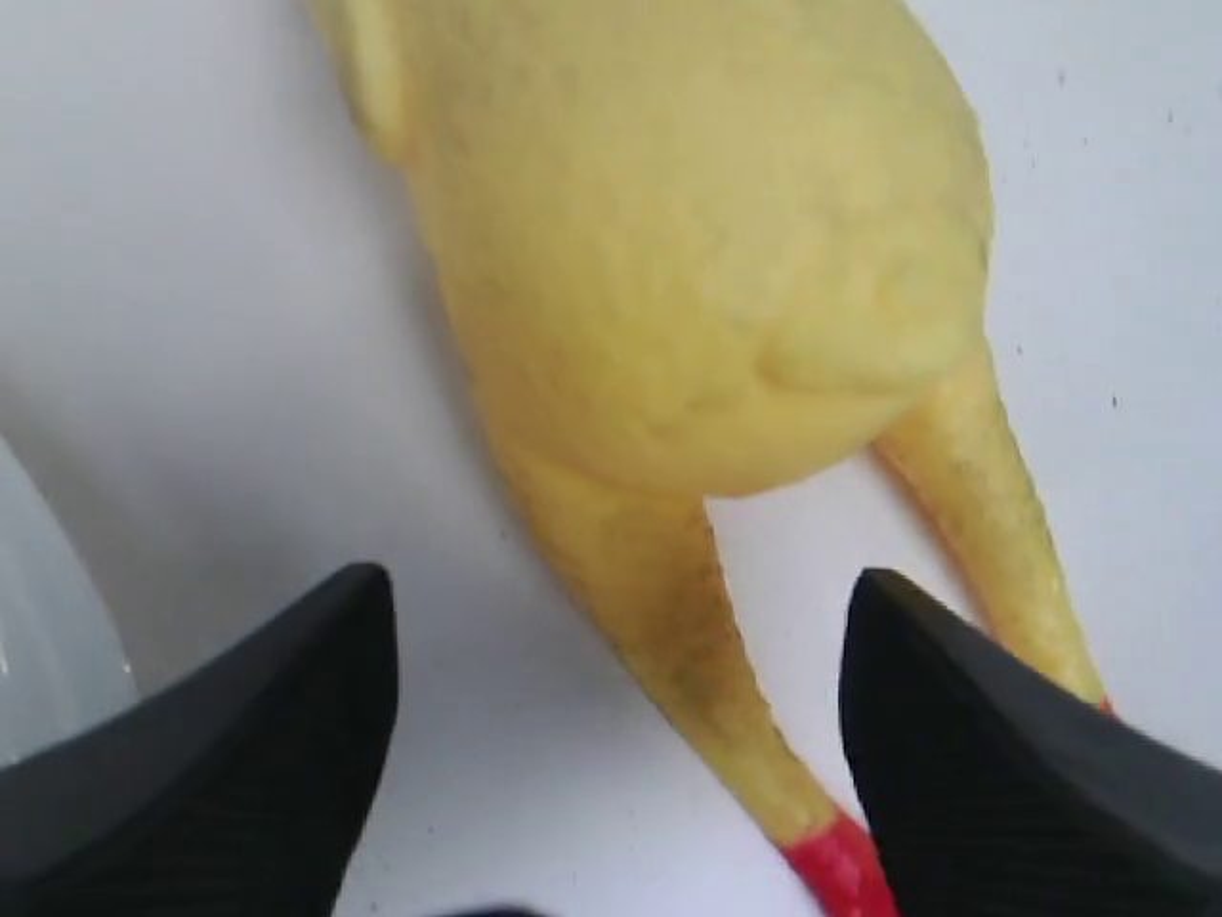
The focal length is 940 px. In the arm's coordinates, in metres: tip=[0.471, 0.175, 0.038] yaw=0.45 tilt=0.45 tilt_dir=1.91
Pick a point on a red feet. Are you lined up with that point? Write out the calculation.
Red feet: at (837, 864)
Where the gripper would land: (600, 640)
Error right in the picture ≈ 0.043 m
Error up in the picture ≈ -0.037 m
Picture right, in the arm's axes = (cos(yaw), sin(yaw)) = (cos(0.45), sin(0.45)) = (0.900, 0.435)
Picture up, in the arm's axes = (-sin(yaw), cos(yaw)) = (-0.435, 0.900)
Move = error right × picture right + error up × picture up = 0.043 × (0.900, 0.435) + (-0.037) × (-0.435, 0.900) = (0.055, -0.015) m
Goal = tip + move = (0.471, 0.175) + (0.055, -0.015) = (0.526, 0.160) m
Length of the move = √(0.055² + (-0.015)²) = 0.057 m
Lined up (within 0.02 m)? 0.057 ≥ 0.02, so no
